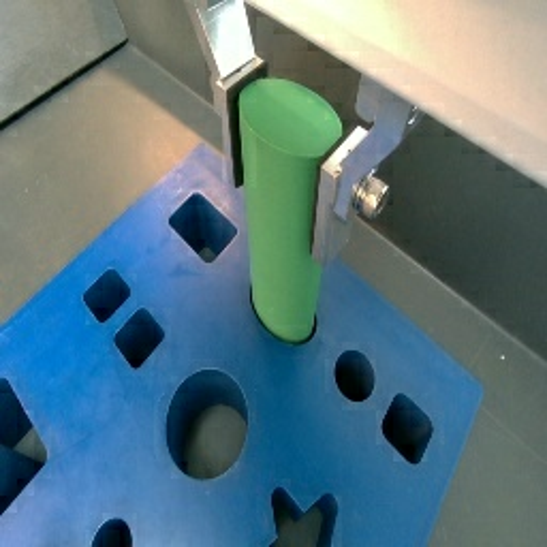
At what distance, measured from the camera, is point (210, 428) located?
0.713 feet

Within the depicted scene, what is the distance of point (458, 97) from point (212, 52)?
0.08 metres

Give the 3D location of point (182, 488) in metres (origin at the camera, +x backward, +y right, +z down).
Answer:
(-0.162, -0.041, 0.079)

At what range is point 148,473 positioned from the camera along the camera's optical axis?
16.4 centimetres

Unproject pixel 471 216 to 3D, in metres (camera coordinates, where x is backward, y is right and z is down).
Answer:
(-0.240, 0.148, -0.031)

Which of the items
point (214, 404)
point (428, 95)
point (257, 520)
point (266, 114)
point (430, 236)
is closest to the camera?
point (428, 95)

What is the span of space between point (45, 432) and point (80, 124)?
10.09 inches

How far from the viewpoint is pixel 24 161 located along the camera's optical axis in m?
0.32

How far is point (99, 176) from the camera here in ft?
1.02

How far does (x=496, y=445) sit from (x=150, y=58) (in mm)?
439

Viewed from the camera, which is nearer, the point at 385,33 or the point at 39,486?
the point at 385,33

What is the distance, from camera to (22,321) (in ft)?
0.65

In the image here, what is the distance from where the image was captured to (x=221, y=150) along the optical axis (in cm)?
33.1

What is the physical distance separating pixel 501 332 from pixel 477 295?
0.03 m

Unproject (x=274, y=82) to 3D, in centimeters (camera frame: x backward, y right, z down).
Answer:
(-12.9, 0.3, -5.6)

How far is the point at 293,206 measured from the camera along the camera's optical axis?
4.84 inches

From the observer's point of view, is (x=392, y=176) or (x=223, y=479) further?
(x=392, y=176)

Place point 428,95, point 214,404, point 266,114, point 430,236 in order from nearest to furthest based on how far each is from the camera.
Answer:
1. point 428,95
2. point 266,114
3. point 214,404
4. point 430,236

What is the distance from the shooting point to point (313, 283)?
15.9 cm

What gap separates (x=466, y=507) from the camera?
0.21 metres

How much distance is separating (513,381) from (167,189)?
0.901ft

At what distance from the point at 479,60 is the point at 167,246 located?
192 millimetres

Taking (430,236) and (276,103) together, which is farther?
(430,236)
